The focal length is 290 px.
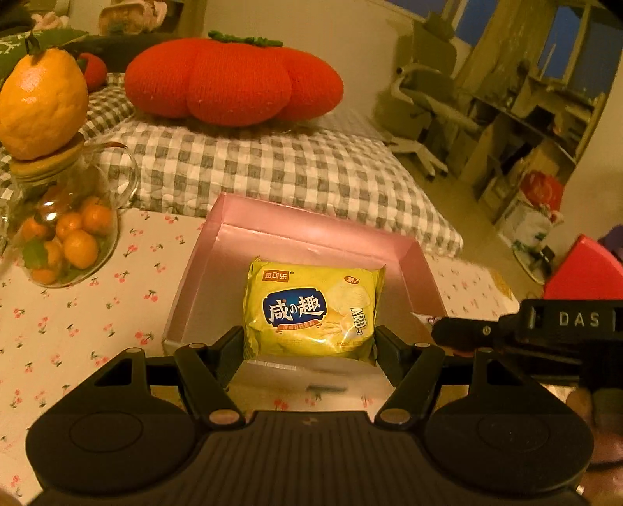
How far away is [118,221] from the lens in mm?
290

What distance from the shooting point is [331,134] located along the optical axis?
0.490 m

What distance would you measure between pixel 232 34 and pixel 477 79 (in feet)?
6.064

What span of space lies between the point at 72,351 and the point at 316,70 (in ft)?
1.484

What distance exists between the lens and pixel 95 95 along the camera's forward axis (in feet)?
1.371

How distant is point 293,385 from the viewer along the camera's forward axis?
8.13 inches

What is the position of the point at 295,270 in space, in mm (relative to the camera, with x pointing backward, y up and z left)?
(-162, -4, 7)

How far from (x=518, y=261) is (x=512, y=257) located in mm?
43

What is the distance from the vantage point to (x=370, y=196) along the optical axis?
15.38 inches

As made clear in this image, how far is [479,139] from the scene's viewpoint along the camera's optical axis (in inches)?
69.61

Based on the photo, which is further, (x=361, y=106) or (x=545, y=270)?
(x=361, y=106)

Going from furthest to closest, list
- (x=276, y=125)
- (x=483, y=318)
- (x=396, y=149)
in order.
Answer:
(x=396, y=149)
(x=276, y=125)
(x=483, y=318)

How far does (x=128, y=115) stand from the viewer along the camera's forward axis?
450 millimetres

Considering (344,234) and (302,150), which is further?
(302,150)

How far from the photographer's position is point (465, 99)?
1.780m

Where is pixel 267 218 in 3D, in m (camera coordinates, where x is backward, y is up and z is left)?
(-0.334, 0.053, 0.048)

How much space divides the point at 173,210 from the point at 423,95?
65.64 inches

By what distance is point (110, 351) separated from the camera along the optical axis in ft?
0.631

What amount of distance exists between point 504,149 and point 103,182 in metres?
2.465

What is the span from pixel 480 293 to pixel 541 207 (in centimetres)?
132.8

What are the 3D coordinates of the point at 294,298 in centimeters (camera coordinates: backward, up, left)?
(-15.3, -1.8, 0.7)

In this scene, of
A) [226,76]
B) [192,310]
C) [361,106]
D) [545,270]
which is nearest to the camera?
[192,310]

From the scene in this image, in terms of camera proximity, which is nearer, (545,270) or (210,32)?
(210,32)
